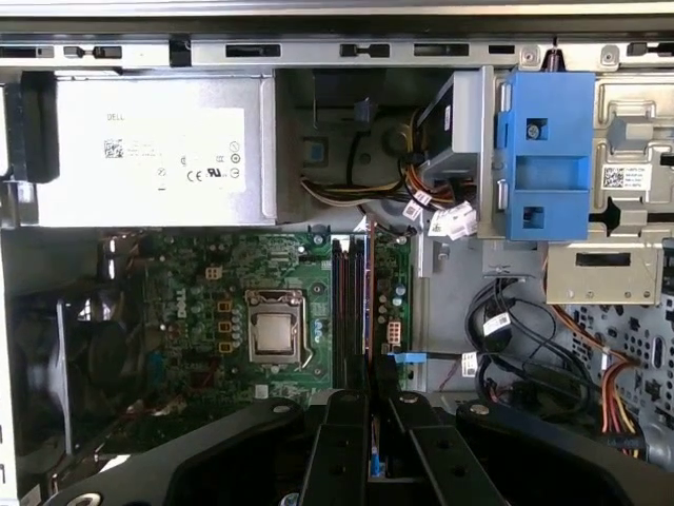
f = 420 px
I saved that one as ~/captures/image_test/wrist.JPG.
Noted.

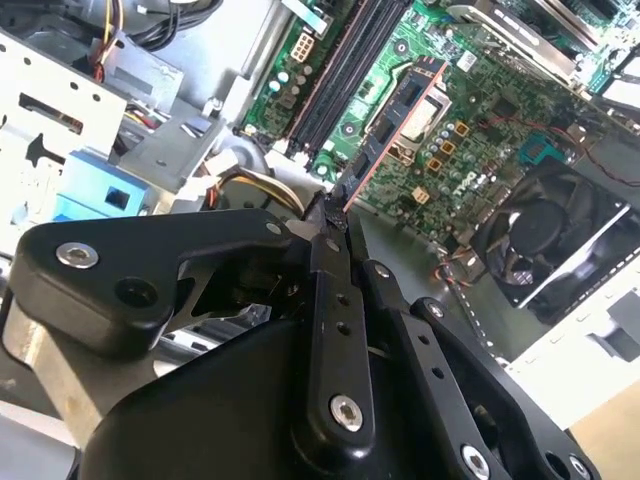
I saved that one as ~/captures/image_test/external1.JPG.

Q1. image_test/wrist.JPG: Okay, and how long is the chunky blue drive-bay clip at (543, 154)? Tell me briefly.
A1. Roughly 8.1 cm at its longest.

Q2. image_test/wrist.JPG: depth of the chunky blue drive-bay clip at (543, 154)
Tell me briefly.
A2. Close to 20.3 cm.

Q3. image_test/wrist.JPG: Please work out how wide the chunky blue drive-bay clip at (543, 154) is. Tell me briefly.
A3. My estimate is 4.2 cm.

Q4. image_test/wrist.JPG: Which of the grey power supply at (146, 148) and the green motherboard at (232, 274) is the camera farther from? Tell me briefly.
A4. The farther one is the green motherboard.

